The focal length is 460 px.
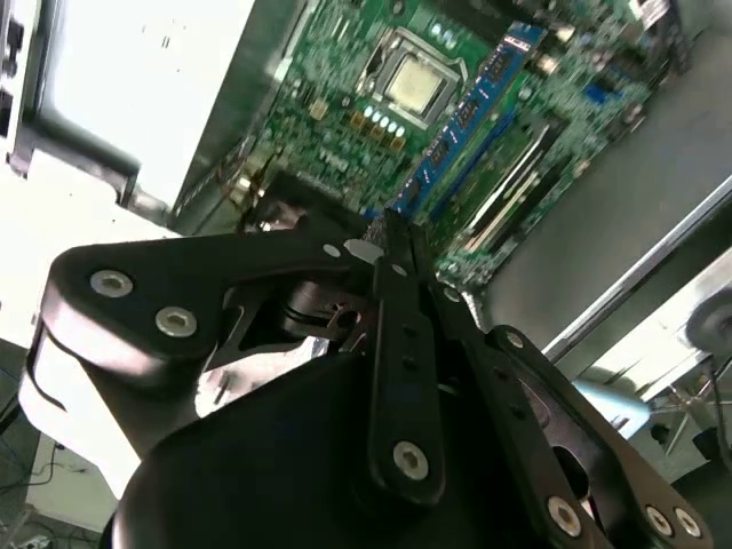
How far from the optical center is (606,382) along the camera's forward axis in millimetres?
512

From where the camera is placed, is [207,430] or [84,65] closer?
[207,430]

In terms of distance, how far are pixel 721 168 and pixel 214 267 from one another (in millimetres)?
289

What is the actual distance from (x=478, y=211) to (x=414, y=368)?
0.830 ft

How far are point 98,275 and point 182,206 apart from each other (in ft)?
0.698

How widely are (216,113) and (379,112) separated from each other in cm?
15.1

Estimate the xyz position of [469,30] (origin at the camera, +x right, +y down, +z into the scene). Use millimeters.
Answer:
(75, -172, 322)

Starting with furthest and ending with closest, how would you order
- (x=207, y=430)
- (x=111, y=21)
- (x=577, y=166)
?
(x=577, y=166)
(x=111, y=21)
(x=207, y=430)

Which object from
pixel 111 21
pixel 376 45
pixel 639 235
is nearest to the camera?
pixel 111 21

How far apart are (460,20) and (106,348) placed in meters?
0.332

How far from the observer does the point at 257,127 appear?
0.371 m

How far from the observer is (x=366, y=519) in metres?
0.061

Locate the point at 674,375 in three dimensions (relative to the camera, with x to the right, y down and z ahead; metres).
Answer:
(0.349, 0.118, 0.505)

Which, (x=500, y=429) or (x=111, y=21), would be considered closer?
(x=500, y=429)

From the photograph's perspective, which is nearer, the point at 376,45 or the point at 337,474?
the point at 337,474

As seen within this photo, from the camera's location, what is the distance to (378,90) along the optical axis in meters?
0.345

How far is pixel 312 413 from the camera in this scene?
7.3cm

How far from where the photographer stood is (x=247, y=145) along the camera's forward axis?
0.378 meters

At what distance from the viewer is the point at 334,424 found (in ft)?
0.238

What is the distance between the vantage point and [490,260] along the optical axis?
42.0 cm

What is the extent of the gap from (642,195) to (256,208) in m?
0.261

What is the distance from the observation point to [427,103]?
1.139ft

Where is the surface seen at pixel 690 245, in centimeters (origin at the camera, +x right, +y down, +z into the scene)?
(16.8, -1.3, 23.1)
